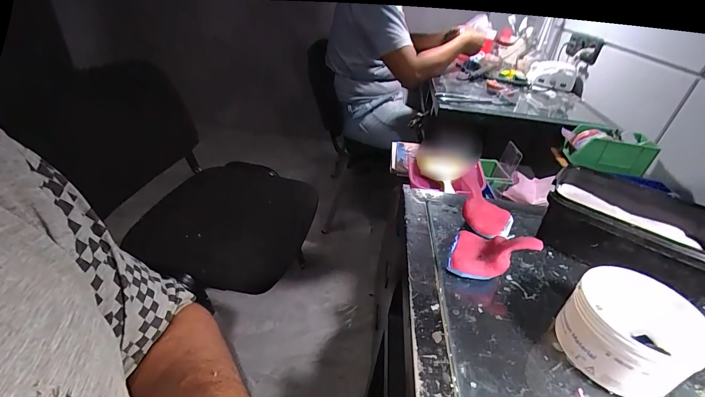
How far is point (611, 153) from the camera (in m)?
0.765
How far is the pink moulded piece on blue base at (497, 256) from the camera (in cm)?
36.8
